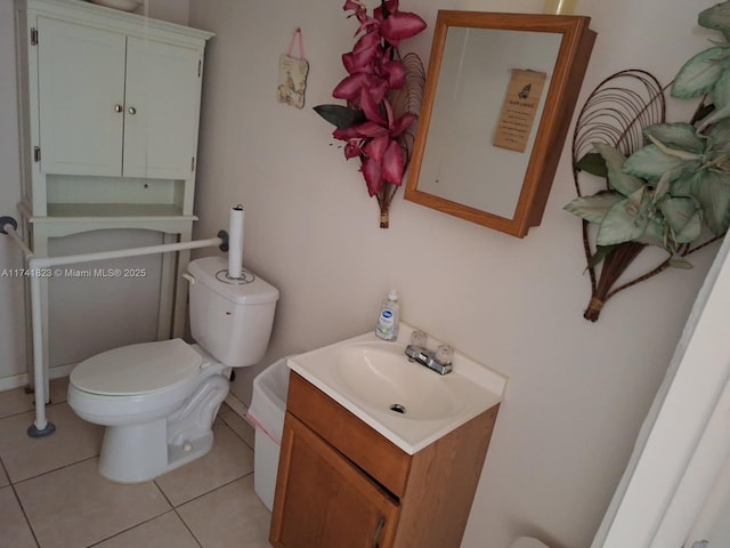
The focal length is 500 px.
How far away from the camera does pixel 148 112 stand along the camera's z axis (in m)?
2.10

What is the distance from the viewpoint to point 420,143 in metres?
1.37

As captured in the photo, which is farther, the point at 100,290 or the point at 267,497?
the point at 100,290

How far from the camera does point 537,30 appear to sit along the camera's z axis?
1.12m

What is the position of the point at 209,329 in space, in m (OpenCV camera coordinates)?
(-0.64, 0.23, 2.03)

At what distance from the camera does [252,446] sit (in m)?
2.23

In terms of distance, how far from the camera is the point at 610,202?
1.09 meters

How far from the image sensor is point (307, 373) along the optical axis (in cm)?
136

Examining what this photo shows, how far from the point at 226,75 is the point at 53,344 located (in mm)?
1489

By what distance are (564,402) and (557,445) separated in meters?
0.12

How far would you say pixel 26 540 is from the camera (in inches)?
63.5

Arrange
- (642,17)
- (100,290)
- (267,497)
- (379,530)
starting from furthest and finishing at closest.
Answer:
(100,290) → (267,497) → (379,530) → (642,17)

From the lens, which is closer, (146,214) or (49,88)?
(49,88)

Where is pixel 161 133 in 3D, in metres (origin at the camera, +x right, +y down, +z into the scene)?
(-0.88, -0.61, 2.16)

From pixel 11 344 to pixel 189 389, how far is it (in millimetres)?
993

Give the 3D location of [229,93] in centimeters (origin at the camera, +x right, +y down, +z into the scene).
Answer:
(-60, -80, 219)

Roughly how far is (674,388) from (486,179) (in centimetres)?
78

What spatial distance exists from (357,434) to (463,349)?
427mm

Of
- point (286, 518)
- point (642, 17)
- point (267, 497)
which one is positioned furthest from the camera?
point (267, 497)

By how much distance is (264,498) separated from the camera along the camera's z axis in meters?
1.92

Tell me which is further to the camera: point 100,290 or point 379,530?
point 100,290

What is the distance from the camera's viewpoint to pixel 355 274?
1.79 m

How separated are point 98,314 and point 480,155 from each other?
203 centimetres
